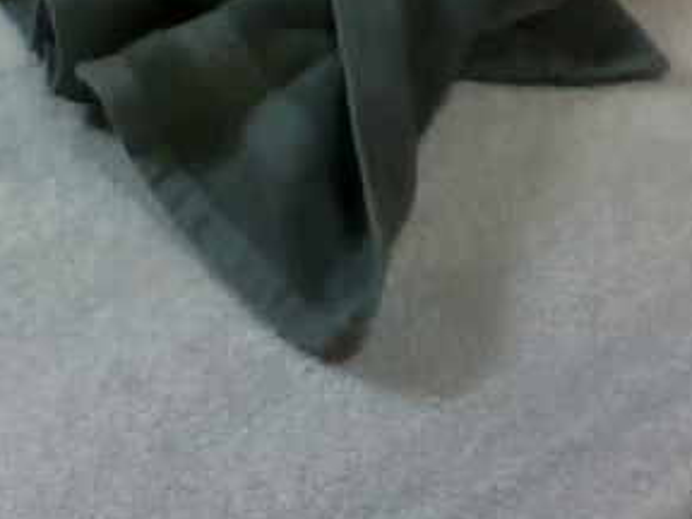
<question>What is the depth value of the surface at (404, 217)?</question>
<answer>52.5 cm</answer>
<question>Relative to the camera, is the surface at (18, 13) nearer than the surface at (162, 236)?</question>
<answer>no</answer>
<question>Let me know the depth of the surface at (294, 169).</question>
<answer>52.1 cm</answer>
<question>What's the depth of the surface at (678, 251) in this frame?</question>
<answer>56.1 cm</answer>
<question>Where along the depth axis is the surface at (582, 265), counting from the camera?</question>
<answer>54.7 cm</answer>
